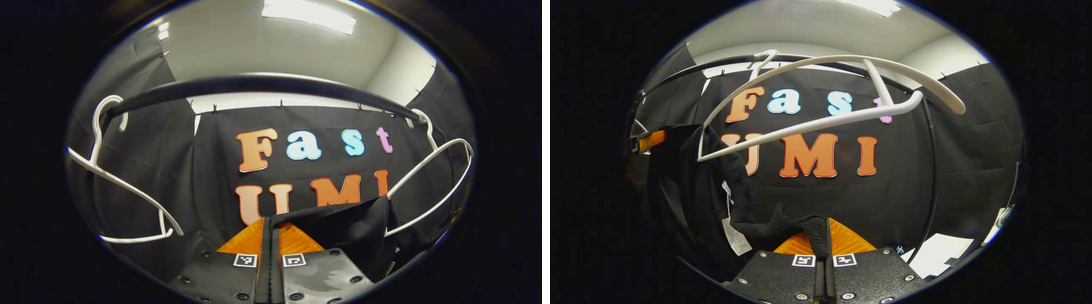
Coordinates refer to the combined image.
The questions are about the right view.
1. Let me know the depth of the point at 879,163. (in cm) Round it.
The distance from the camera to the point at 879,163 is 100cm.
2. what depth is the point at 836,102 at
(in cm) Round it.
The depth of the point at 836,102 is 97cm.
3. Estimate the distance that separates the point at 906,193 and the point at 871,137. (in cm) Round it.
The point at 871,137 lies at a distance from the point at 906,193 of about 67cm.
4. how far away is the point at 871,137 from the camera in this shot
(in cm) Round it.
The photo places the point at 871,137 at a depth of 101cm.
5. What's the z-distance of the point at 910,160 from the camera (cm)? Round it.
From the viewpoint of this photo, the point at 910,160 is 105cm away.
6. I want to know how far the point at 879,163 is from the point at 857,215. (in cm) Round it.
Measured point to point, the point at 879,163 and the point at 857,215 are 50cm apart.
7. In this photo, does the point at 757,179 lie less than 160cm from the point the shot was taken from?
Yes.
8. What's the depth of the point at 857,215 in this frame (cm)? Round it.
The point at 857,215 appears at a camera distance of 92cm.
